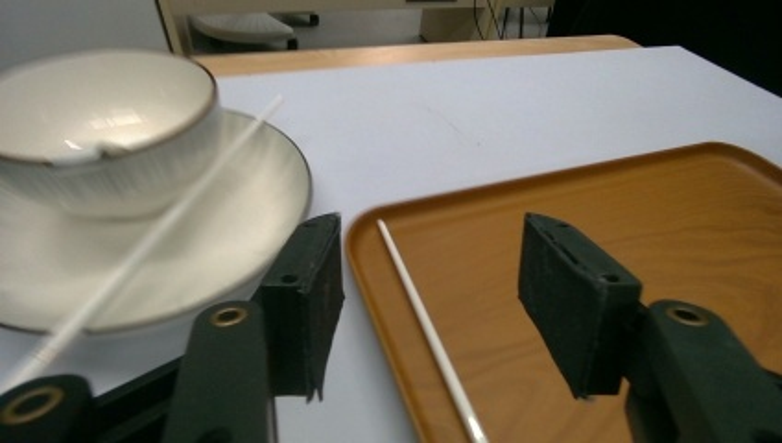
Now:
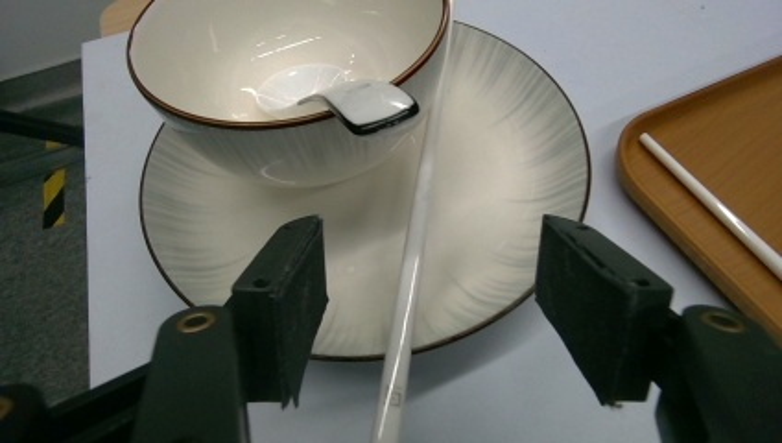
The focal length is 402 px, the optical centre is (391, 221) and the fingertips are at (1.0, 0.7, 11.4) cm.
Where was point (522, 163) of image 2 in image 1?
[272, 227]
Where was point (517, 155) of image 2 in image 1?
[269, 220]
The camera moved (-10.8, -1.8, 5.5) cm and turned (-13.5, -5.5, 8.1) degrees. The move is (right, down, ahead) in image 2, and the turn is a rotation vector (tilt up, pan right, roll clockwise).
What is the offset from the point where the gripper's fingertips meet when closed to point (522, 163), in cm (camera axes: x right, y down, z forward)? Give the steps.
In image 1: (272, 227)
Lens distortion: small
Without the rotation = (272, 227) rotated by (13.5, 5.5, -8.1) degrees = (306, 146)
Disparity in x = 306 − 522 = -216 px
Pixels from centre = 306 − 391 = -85 px
Depth = (focal length × move right − pixels from centre × move ahead) ÷ disparity = (402 × (-10.8) − (-85) × 5.5) ÷ (-216) = (-4341.6 − (-467.5)) ÷ (-216) = -3874.1 ÷ (-216) = 17.9 cm
Right of the camera = (x − centre x) × depth ÷ focal length = (522 − 391) × 17.9 ÷ 402 = 5.8 cm
Down from the camera = (y − centre y) × depth ÷ focal length = (163 − 221) × 17.9 ÷ 402 = -2.6 cm
Offset = (right, down, depth) − fingertips = (5.8, -2.6, 17.9) − (1.0, 0.7, 11.4) = (4.8, -3.3, 6.5) cm
Is that point where the fingertips would close? no
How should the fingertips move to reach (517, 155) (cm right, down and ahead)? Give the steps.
In image 1: (269, 220)
Lens distortion: small
Without the rotation = (269, 220) rotated by (13.5, 5.5, -8.1) degrees = (302, 140)
Disparity in x = 302 − 517 = -215 px
Pixels from centre = 302 − 391 = -89 px
Depth = (focal length × move right − pixels from centre × move ahead) ÷ disparity = (402 × (-10.8) − (-89) × 5.5) ÷ (-215) = (-4341.6 − (-489.5)) ÷ (-215) = -3852.1 ÷ (-215) = 17.9 cm
Right of the camera = (x − centre x) × depth ÷ focal length = (517 − 391) × 17.9 ÷ 402 = 5.6 cm
Down from the camera = (y − centre y) × depth ÷ focal length = (155 − 221) × 17.9 ÷ 402 = -2.9 cm
Offset = (right, down, depth) − fingertips = (5.6, -2.9, 17.9) − (1.0, 0.7, 11.4) = (4.6, -3.6, 6.5) cm
Is that point where the fingertips would close? no
